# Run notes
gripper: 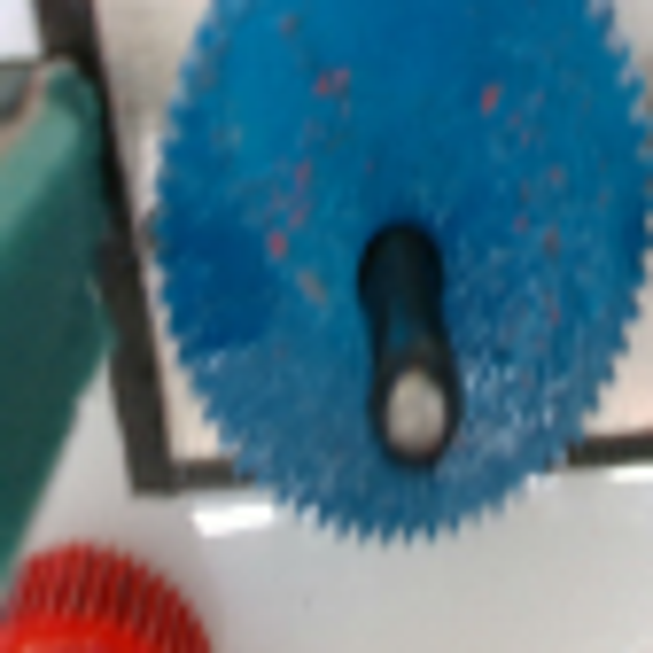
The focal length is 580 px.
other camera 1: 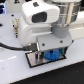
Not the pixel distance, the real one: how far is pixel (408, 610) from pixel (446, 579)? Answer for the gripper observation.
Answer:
3.7 cm
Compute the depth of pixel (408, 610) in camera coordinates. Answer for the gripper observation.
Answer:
37.9 cm
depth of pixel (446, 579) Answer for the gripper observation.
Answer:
37.3 cm
